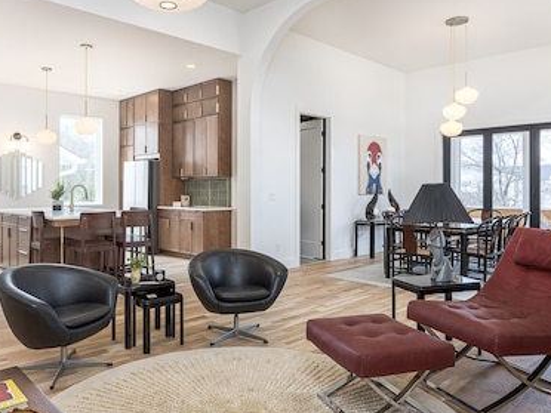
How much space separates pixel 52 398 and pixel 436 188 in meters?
2.82

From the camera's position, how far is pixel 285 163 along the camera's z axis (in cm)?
652

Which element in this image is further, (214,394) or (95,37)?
(95,37)

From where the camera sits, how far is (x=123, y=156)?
8.69 metres

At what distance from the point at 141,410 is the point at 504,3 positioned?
594 centimetres

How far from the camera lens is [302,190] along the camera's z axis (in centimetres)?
789

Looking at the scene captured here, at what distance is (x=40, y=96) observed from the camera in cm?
762

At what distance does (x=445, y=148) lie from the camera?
851 centimetres

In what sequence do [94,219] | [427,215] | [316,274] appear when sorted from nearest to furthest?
1. [427,215]
2. [94,219]
3. [316,274]

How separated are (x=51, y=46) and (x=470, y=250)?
6007 millimetres

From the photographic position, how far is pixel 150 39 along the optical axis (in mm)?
5085

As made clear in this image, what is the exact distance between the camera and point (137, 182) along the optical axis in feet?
26.1

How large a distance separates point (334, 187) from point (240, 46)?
9.28 ft

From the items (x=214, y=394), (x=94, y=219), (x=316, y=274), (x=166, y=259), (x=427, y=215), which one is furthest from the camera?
(x=166, y=259)

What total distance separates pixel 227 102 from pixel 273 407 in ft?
17.9

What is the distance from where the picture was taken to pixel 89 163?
8.43 m

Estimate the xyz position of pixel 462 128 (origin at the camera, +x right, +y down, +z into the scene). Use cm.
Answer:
(319, -137, 780)

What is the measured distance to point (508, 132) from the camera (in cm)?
788

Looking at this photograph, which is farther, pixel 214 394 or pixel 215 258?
pixel 215 258

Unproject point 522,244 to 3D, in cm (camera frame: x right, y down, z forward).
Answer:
(170, 26, 323)

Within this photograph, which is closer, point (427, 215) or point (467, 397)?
point (467, 397)

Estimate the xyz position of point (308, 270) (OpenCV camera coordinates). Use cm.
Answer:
(46, 91, 646)

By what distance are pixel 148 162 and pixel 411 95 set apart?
5.27 meters
